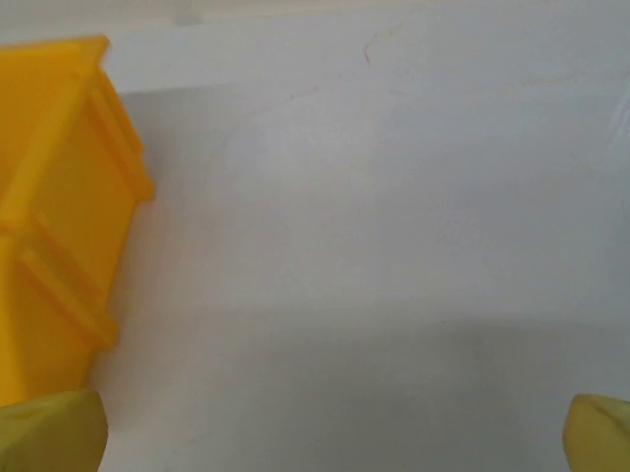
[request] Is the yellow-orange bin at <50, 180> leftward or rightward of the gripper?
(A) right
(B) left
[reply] B
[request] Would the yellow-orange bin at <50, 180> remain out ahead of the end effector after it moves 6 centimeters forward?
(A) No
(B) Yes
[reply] B
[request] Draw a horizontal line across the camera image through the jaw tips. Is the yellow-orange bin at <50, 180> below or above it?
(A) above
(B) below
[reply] A
